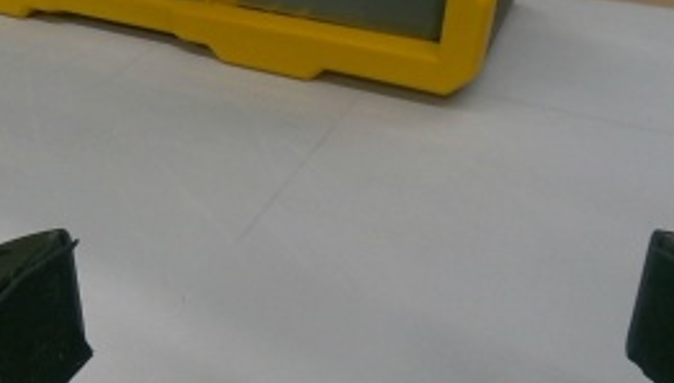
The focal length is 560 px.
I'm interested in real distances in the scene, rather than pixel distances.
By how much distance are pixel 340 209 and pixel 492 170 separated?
0.07 m

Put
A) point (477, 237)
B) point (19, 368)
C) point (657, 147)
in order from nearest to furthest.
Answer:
point (19, 368) → point (477, 237) → point (657, 147)

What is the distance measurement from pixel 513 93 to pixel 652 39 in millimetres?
110

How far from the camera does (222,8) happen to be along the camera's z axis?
11.12 inches

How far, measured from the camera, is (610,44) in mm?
319

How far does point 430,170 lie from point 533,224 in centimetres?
4.5

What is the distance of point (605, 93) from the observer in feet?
0.91

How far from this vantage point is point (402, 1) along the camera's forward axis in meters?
0.25

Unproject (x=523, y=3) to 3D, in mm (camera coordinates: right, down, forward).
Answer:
(116, -116, 364)

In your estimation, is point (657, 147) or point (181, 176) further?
point (657, 147)

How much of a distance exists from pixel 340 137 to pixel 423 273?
82 mm

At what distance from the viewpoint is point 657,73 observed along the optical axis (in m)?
0.29

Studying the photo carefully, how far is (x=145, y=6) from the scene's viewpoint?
29.7 cm

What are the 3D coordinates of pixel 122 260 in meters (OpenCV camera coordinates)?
(-0.073, 0.024, 0.184)

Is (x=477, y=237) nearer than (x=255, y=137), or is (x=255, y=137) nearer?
(x=477, y=237)

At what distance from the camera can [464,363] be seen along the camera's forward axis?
158 millimetres

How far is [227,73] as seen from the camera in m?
0.29

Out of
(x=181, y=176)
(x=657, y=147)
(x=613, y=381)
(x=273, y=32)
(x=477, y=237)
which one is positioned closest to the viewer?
(x=613, y=381)

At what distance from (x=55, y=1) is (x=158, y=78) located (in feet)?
0.31

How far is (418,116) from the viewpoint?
258mm

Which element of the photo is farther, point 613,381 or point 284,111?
point 284,111

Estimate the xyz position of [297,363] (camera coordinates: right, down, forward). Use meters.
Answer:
(-0.011, 0.049, 0.156)

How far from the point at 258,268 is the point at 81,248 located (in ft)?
0.21
